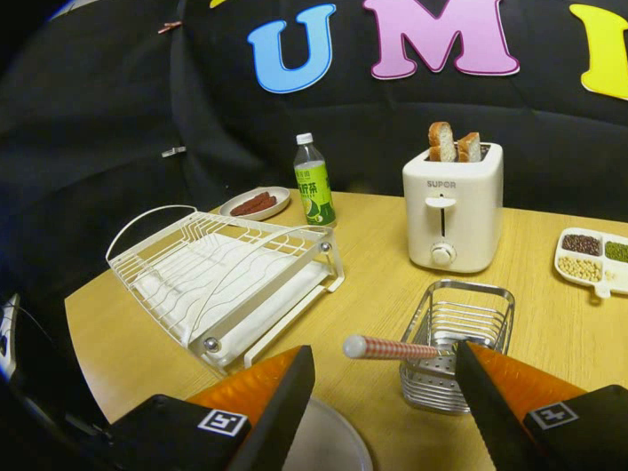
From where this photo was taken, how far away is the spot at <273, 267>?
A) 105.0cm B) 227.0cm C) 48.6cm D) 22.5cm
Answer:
C
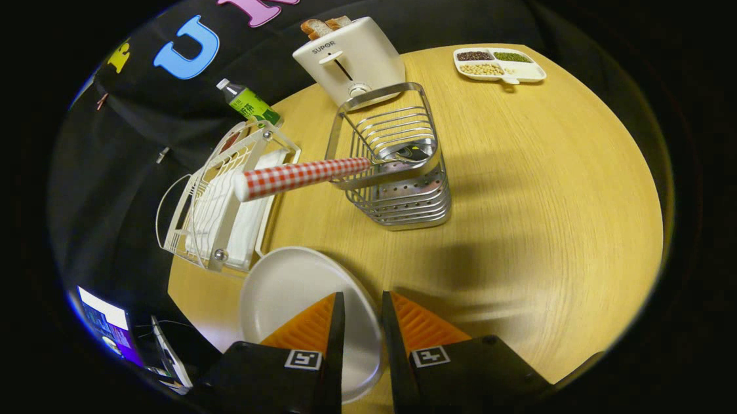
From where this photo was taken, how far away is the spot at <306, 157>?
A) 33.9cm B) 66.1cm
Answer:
A
